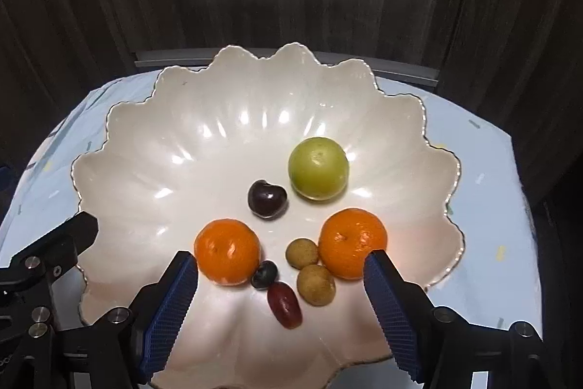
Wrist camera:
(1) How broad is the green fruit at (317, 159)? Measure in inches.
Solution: About 1.8 inches
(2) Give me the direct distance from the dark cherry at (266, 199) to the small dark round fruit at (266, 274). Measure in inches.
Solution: About 2.2 inches
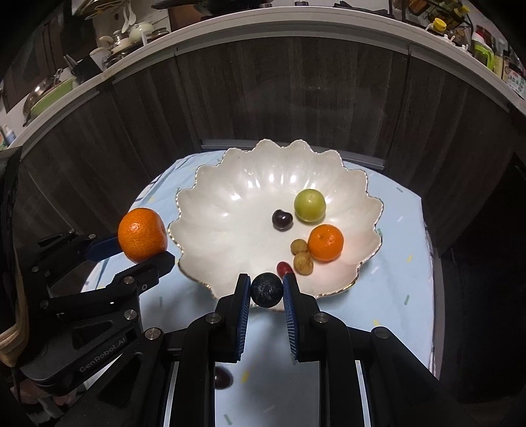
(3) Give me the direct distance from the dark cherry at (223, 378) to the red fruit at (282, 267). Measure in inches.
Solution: About 6.0 inches
